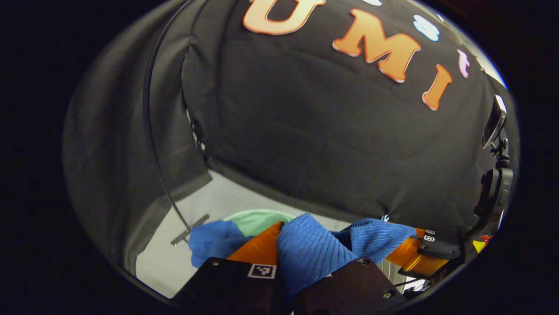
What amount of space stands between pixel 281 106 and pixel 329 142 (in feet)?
0.97

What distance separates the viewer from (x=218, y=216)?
811 mm

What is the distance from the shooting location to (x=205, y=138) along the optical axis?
0.86m

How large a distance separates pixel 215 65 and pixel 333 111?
59.2 cm

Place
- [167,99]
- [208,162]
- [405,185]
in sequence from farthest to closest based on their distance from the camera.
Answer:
[208,162] > [405,185] > [167,99]

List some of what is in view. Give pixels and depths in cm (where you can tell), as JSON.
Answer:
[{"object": "thin black rack pole", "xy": [148, 119]}, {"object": "grey floor", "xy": [223, 203], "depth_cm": 88.7}, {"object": "blue ribbed garment", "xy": [309, 255]}]

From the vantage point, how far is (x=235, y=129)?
0.77 metres

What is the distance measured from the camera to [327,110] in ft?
1.99

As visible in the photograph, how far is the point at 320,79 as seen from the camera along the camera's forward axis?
524mm

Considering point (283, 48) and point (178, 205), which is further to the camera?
point (178, 205)

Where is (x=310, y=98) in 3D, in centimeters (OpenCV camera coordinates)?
(12.7, -28.1, 58.7)

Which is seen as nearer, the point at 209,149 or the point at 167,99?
the point at 167,99

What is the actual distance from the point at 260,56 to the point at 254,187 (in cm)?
84.5

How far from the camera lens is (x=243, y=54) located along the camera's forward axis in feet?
1.61

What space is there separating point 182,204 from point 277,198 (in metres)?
0.63

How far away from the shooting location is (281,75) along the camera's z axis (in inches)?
21.24

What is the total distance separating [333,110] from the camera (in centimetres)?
60.0

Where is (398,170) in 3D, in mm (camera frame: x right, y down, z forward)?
(680, 92, 687)
